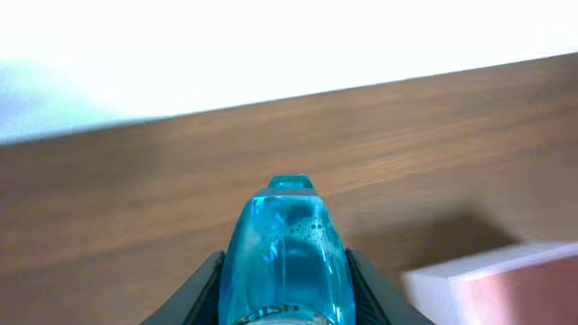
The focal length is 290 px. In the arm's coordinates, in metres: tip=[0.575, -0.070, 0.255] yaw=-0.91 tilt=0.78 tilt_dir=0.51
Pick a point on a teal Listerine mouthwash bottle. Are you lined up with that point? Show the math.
Teal Listerine mouthwash bottle: at (285, 276)
Spot straight below the gripper: (286, 266)
Gap right in the image ≈ -0.004 m
Gap up in the image ≈ -0.002 m
Image right, in the arm's axes = (cos(yaw), sin(yaw)) = (cos(-0.91), sin(-0.91)) = (0.614, -0.790)
Image up, in the arm's axes = (-sin(yaw), cos(yaw)) = (0.790, 0.614)
Move = gap right × image right + gap up × image up = -0.004 × (0.614, -0.790) + (-0.002) × (0.790, 0.614) = (-0.004, 0.002) m
Target = tip + move = (0.575, -0.070) + (-0.004, 0.002) = (0.571, -0.068) m
Distance to move = √((-0.004)² + 0.002²) = 0.004 m
Lined up (within 0.02 m)? 0.004 < 0.02, so yes
